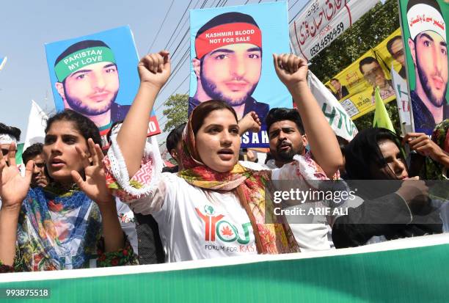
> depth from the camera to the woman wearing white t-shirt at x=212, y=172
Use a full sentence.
The camera is separated from the woman wearing white t-shirt at x=212, y=172 by 2.25 m.
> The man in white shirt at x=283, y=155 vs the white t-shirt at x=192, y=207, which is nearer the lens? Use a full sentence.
In the depth comparison of the man in white shirt at x=283, y=155 and the white t-shirt at x=192, y=207, the closer one is the white t-shirt.
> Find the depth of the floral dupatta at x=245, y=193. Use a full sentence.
The z-distance from the camera to the floral dupatta at x=245, y=193 is 2.22 m.
